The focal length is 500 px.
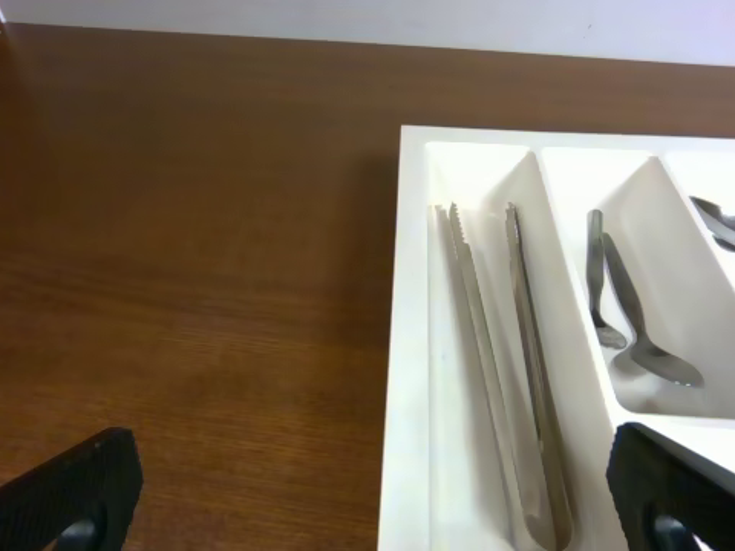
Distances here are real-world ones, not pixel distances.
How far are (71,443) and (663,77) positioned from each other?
61.2cm

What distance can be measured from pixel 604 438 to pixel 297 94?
41.9 cm

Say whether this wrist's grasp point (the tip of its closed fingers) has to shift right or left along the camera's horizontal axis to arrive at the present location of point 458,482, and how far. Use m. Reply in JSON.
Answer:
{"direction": "right", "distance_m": 0.041}

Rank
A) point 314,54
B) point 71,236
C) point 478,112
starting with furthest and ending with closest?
point 314,54 > point 478,112 > point 71,236

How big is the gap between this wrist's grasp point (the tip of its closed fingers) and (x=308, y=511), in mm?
148

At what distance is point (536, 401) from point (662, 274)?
126mm

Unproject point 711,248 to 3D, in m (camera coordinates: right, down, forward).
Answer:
(0.190, -0.015, 0.268)

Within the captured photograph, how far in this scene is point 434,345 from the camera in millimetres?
284

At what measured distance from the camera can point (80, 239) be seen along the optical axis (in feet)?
1.14

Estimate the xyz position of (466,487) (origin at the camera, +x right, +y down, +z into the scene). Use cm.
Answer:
(4.6, 9.8, 22.8)

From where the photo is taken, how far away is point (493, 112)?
0.47m

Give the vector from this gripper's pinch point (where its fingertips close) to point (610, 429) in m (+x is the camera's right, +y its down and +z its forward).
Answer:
(0.097, 0.028, 0.103)

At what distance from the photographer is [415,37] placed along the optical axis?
0.57 m

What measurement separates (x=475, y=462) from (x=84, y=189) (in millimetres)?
348

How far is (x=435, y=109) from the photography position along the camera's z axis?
473 millimetres

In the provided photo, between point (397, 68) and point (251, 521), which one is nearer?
point (251, 521)

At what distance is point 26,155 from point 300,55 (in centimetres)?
29.1

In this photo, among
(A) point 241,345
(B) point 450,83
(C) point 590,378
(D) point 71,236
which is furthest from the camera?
(B) point 450,83

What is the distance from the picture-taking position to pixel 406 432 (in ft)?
0.64

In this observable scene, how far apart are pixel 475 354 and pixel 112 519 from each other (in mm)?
220

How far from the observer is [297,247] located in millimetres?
341

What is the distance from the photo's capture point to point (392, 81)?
51.3cm

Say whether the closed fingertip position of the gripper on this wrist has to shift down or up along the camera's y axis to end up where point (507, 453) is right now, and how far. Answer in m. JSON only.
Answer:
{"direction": "down", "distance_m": 0.053}

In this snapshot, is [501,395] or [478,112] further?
[478,112]

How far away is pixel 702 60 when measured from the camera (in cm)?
53.9

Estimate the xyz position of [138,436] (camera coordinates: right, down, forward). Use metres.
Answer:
(-0.113, 0.080, 0.248)

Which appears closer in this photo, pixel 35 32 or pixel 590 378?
pixel 590 378
